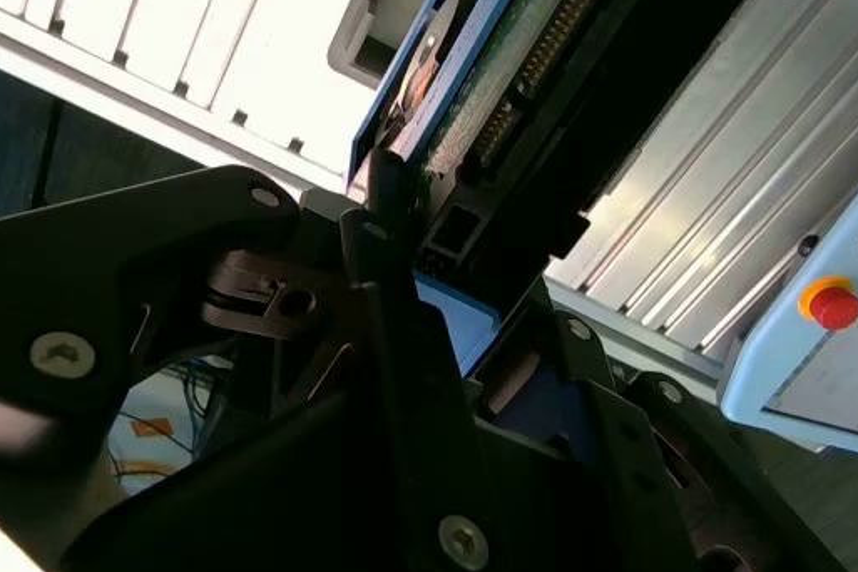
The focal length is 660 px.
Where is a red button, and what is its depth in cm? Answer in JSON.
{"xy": [835, 306], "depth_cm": 44.1}
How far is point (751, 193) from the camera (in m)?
0.461
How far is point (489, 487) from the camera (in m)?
0.075
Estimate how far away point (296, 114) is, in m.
0.428
